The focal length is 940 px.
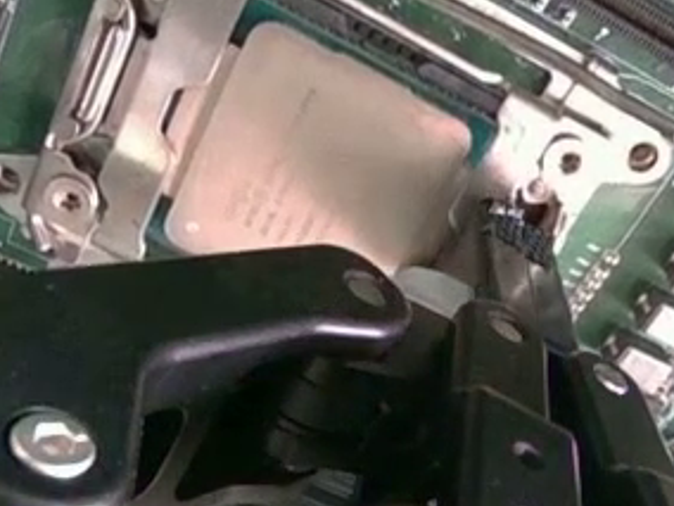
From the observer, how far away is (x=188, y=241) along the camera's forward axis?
0.518ft

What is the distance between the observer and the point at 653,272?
0.165 m

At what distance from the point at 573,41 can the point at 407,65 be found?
0.086 ft

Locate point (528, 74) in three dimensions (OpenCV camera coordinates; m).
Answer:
(0.031, -0.028, 0.150)

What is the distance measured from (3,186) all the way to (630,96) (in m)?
0.108

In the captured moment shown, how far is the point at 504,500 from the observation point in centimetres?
8.5

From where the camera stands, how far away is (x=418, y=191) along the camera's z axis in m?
0.154

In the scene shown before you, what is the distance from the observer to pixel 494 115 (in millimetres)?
149

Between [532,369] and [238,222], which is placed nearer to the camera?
[532,369]

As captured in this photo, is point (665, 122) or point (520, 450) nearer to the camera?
point (520, 450)

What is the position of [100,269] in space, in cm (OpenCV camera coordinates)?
(-2.4, 0.2, 9.7)

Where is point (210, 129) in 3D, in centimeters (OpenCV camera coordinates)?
(-2.0, -1.9, 15.2)

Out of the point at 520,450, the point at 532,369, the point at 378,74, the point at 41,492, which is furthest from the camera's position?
the point at 378,74

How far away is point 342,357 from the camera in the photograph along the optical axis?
11.1 centimetres

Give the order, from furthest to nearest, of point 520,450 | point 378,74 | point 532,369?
point 378,74 → point 532,369 → point 520,450

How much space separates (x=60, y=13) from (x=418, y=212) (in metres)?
0.065

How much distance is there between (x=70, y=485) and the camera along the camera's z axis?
0.071m

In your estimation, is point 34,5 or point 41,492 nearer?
point 41,492

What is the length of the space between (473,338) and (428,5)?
2.22 inches

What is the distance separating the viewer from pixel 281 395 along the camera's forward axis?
11.1 cm

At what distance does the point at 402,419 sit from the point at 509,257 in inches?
1.69

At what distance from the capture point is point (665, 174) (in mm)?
157

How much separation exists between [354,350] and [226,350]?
20 mm
